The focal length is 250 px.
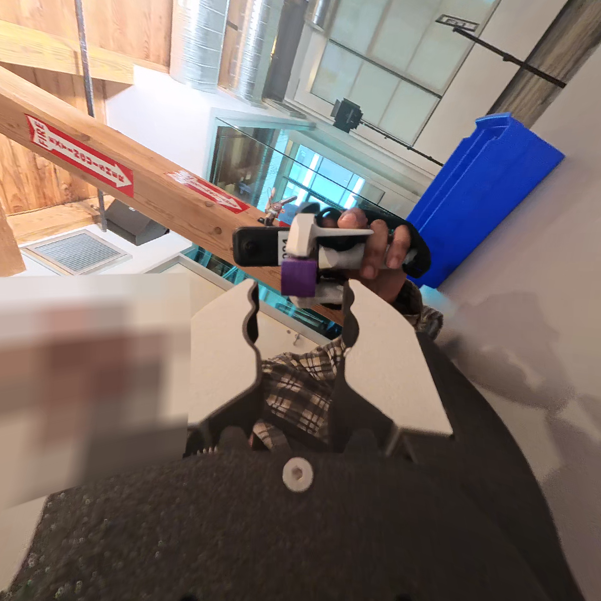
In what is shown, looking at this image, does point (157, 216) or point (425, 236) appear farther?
point (157, 216)

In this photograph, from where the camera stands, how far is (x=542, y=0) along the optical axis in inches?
120.88

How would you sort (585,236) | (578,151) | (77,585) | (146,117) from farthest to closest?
(146,117) > (578,151) > (585,236) > (77,585)

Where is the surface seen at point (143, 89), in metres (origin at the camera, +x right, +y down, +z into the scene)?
(-1.308, -1.766, 2.106)

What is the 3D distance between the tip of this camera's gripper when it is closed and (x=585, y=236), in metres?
0.322

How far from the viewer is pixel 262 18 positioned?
8.071 feet

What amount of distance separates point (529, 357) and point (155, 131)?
9.558 ft

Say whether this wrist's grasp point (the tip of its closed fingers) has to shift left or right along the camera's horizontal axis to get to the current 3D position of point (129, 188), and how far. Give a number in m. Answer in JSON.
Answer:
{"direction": "left", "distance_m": 0.626}

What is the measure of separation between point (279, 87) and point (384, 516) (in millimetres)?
5229

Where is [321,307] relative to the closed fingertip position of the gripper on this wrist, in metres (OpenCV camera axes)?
(0.077, 0.034, 0.789)

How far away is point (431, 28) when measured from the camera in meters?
3.593

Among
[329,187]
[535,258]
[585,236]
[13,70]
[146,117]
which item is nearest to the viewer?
[585,236]

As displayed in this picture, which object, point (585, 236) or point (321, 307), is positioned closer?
point (585, 236)

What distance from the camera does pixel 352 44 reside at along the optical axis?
393.8cm

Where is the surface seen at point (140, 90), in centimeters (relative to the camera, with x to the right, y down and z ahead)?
(-134.2, -176.2, 211.7)

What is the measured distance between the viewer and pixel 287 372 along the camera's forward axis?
0.491 m

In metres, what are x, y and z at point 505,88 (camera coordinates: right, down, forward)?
(2.935, -3.034, 3.607)

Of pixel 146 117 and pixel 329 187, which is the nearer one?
pixel 146 117

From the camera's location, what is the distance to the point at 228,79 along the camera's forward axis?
2.914m

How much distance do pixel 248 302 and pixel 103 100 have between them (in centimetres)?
321.2

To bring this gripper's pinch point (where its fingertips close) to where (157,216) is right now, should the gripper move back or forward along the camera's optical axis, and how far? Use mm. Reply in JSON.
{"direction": "forward", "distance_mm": 799}

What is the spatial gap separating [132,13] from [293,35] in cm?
242.8

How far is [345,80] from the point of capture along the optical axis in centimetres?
417.6

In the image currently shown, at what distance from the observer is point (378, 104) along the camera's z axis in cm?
420.1

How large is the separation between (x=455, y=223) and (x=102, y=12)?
311.4 cm

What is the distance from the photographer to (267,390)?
18.15 inches

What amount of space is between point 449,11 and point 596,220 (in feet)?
17.495
